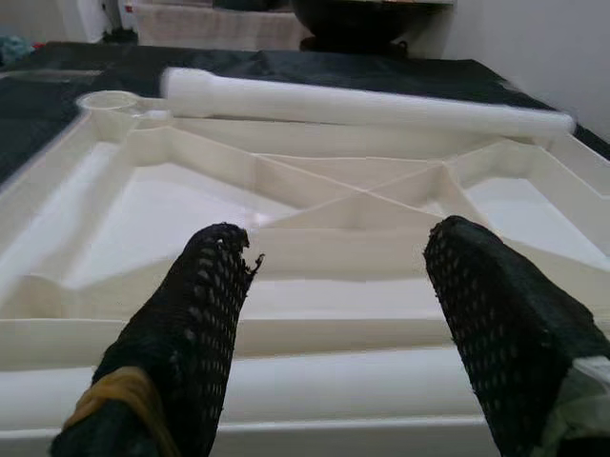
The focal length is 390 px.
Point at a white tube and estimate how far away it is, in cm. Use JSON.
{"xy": [195, 94], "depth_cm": 33.8}
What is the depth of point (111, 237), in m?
0.25
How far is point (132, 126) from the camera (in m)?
0.33
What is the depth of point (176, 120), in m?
0.34
